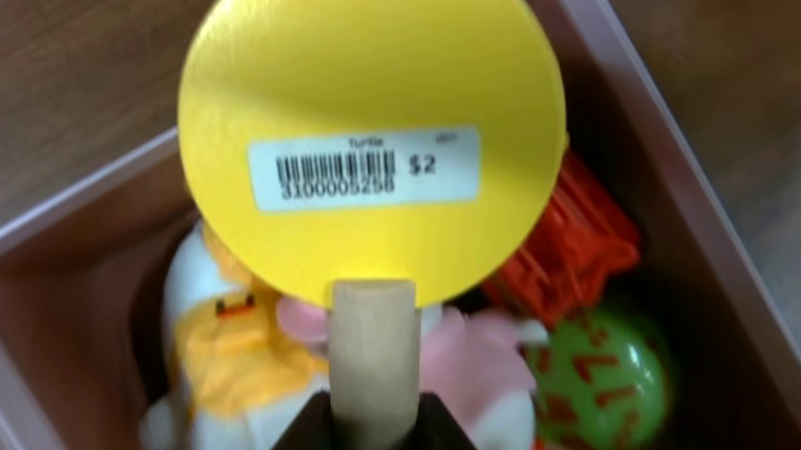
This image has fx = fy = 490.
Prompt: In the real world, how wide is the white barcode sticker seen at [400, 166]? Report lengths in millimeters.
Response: About 11 millimeters

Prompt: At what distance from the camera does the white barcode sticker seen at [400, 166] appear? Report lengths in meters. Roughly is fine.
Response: About 0.08 meters

